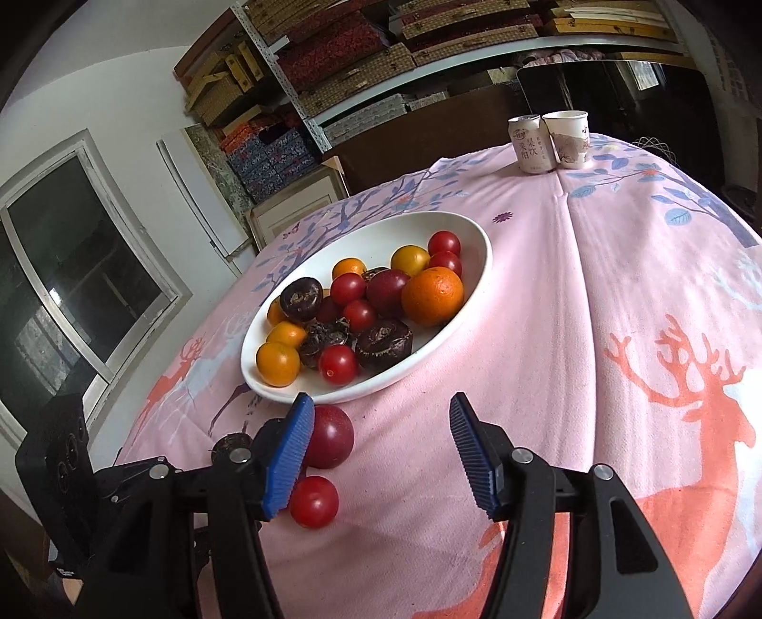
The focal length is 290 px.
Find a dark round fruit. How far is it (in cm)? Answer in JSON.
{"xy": [385, 344], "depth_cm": 19.2}
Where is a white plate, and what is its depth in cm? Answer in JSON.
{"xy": [371, 244], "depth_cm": 35.5}
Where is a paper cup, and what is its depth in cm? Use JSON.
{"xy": [567, 127], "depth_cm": 28.0}
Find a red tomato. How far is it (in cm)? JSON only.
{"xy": [313, 506], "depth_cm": 13.3}
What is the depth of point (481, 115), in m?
0.88
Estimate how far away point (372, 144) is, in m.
1.11
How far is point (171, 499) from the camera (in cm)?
5.2
